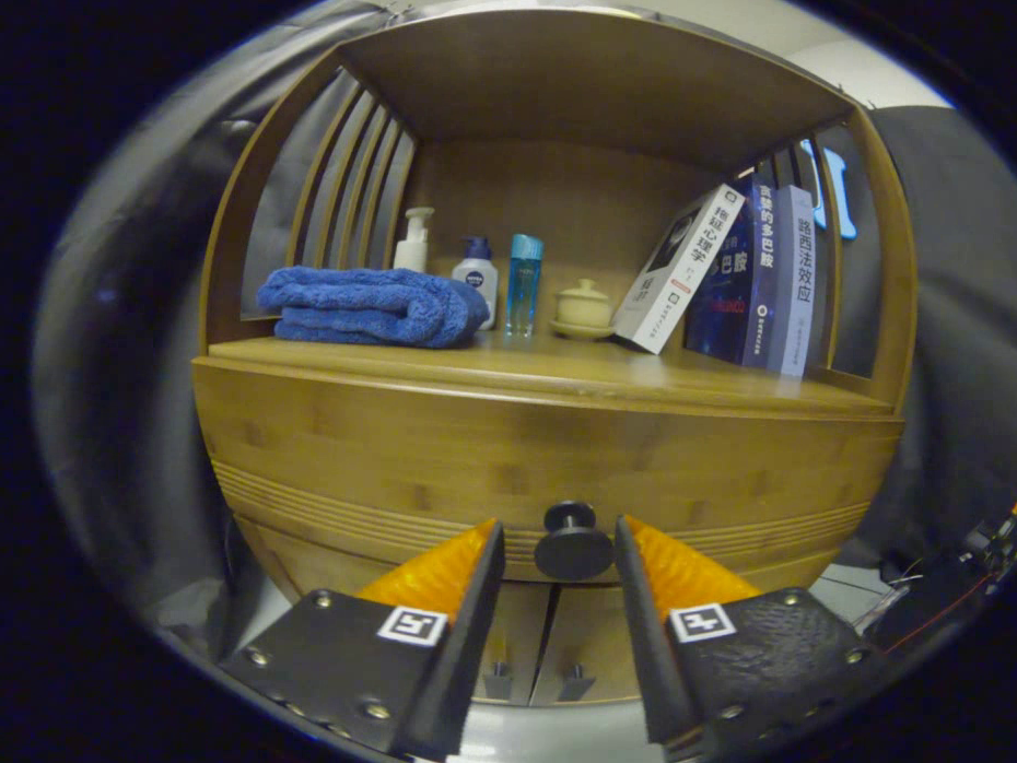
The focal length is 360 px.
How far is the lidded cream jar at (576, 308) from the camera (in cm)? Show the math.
Real size: about 7.0 cm
Edges: (555, 307), (613, 310)
Size in the image = sqrt((613 - 555)^2 + (310 - 307)^2) = 58 px
Distance = focal length * real size / size in the image = 360 * 7.0 / 58 = 43.4 cm
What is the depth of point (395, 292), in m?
0.217
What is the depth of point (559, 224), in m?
0.492
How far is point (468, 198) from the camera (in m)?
0.467
